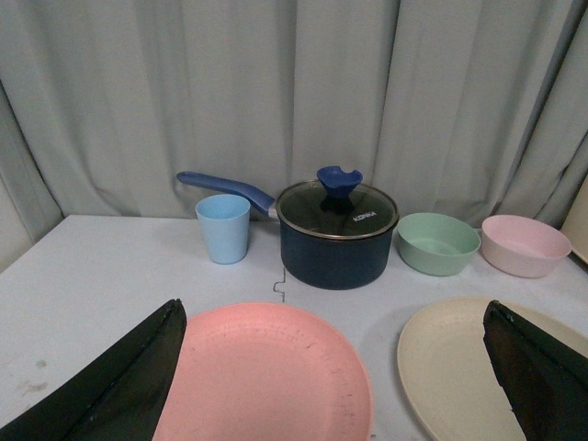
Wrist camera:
The arm brings its fingertips to the cream-beige plate at pixel (432, 348) by translating the gripper 14.6 cm right, 25.2 cm down and 20.6 cm forward.
The lateral offset of the light blue cup from the gripper fingertips is 10.9 cm left.
For the fingertips to be even with the light blue cup, the arm must advance 36.0 cm.
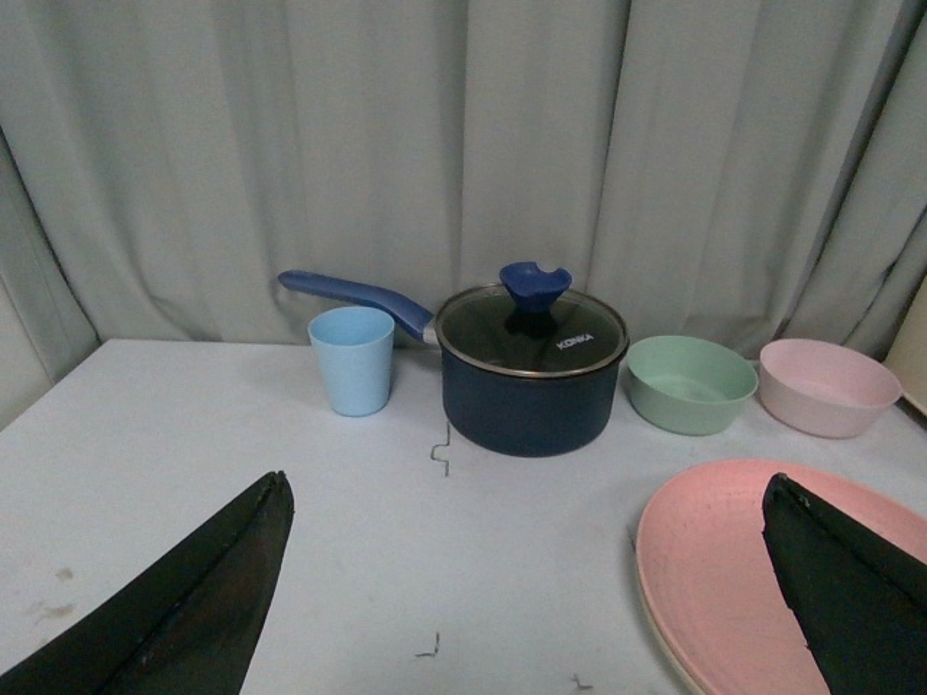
The arm brings its fingertips to the pink plate at pixel (693, 553) by translating the gripper 15.1 cm right, 24.9 cm down and 19.9 cm forward.
The lateral offset of the light blue cup from the gripper fingertips is 10.9 cm left.
For the fingertips to be even with the light blue cup, the arm must advance 35.8 cm.
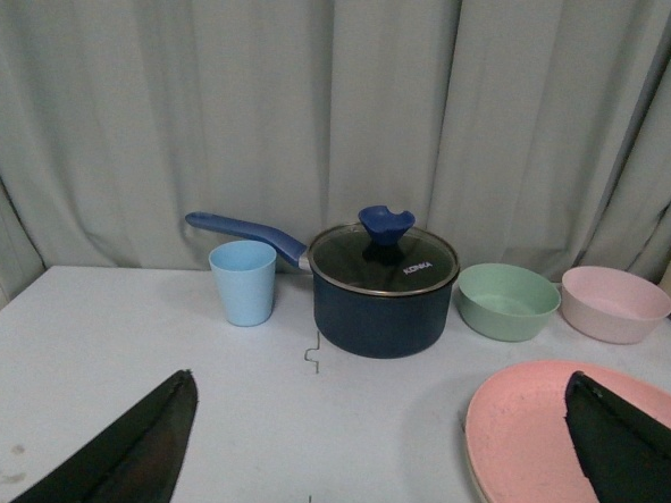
The arm brings its fingertips to the pink plate at pixel (538, 494) by translating the gripper 15.5 cm right, 25.2 cm down and 14.3 cm forward.
The lateral offset of the light blue cup from the gripper fingertips is 10.8 cm left.
For the fingertips to be even with the light blue cup, the arm must advance 35.3 cm.
